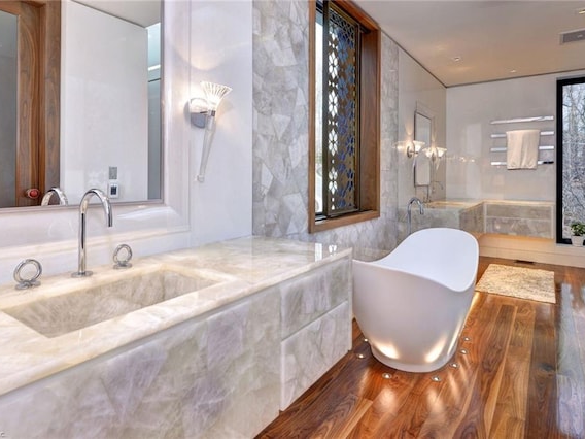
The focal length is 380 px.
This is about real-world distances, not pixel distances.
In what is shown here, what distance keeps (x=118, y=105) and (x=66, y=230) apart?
0.54 meters

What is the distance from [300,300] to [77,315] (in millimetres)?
743

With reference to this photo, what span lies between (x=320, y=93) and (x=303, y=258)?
1959 mm

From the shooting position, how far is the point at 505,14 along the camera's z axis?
132 inches

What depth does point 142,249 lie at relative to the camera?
1.62 meters

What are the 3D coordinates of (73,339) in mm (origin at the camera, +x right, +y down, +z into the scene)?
(-455, 250, 793)

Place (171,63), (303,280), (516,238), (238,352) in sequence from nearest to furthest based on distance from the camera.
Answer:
1. (238,352)
2. (303,280)
3. (171,63)
4. (516,238)

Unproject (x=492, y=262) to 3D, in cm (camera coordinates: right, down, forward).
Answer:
(288, 61, 537)

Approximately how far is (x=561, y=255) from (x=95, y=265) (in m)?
5.88

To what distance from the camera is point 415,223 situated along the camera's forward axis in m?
4.15

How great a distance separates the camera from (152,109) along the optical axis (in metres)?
1.66

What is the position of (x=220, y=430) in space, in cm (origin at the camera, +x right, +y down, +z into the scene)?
(-21, 61, 109)

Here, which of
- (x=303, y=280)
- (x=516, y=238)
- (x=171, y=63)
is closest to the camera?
(x=303, y=280)

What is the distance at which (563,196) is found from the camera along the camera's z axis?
17.1 feet

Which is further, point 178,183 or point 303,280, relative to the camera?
point 178,183

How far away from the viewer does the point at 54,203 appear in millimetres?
1336

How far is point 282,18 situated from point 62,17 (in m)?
1.41

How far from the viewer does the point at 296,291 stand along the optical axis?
141 cm

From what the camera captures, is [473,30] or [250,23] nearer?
[250,23]

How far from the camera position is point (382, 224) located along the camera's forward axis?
12.6 ft

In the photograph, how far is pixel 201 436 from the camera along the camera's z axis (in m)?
1.02

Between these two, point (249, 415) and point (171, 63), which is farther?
point (171, 63)

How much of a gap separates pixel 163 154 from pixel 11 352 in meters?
1.12
